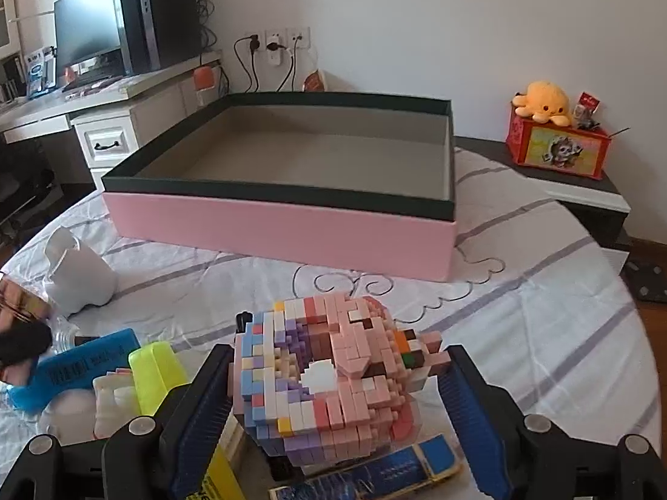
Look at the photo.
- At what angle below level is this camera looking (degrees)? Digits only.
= 38
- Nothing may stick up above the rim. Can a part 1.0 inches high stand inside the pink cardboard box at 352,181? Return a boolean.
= true
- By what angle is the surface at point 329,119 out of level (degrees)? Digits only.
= 86
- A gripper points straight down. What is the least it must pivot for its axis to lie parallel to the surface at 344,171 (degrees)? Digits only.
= 90
